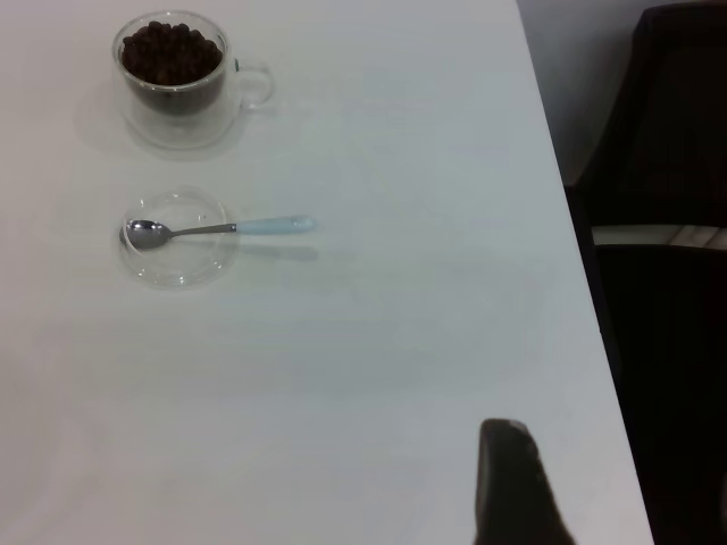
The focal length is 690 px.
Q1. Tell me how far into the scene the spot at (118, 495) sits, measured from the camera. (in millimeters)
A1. about 438 mm

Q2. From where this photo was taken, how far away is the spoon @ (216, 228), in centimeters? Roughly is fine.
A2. about 55 cm

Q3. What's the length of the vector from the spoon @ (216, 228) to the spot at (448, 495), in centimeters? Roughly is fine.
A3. about 27 cm

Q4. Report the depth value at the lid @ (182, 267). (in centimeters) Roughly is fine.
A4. about 53 cm

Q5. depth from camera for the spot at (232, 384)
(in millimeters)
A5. about 482 mm

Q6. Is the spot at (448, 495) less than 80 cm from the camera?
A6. yes

